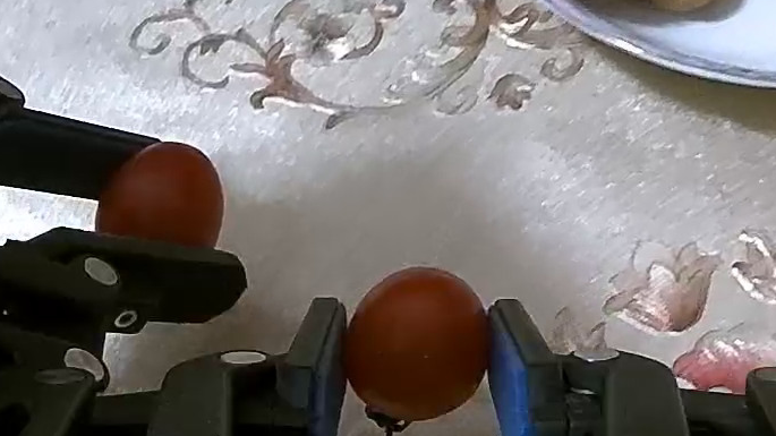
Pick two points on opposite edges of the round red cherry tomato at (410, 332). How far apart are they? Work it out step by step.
Real size ~ 2.5 cm
Edge pixels: (380, 281), (455, 410)
Apparent size = sqrt((455 - 380)**2 + (410 - 281)**2) = 149 px
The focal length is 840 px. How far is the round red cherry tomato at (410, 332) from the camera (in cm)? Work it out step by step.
Depth = focal length * real size / apparent size = 840 * 2.5 / 149 = 14.1 cm
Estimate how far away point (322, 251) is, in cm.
22.0
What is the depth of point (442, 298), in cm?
13.3
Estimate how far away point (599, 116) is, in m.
0.229
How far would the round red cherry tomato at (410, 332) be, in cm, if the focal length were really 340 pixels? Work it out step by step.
Depth = focal length * real size / apparent size = 340 * 2.5 / 149 = 5.7 cm
